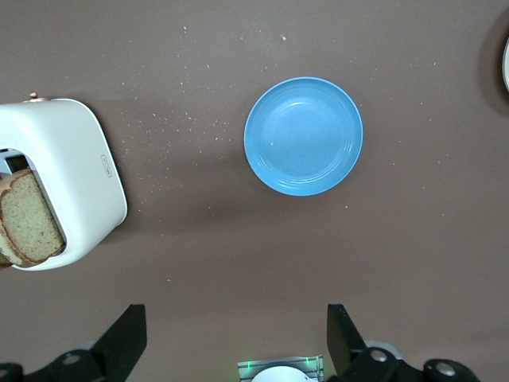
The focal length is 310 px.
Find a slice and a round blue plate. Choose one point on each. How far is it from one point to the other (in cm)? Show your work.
Slice: pixel (30, 238), depth ≈ 36.4 cm
Round blue plate: pixel (303, 134), depth ≈ 52.7 cm
Difference across the image ≈ 38.2 cm
Depth difference = 52.7 − 36.4 = 16.3 cm
Straight-line distance = √(difference across the image² + depth difference²) = √(38.2² + 16.3²) = 41.5 cm
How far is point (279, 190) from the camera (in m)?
0.542
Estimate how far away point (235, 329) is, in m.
0.667
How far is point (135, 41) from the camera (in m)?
0.479
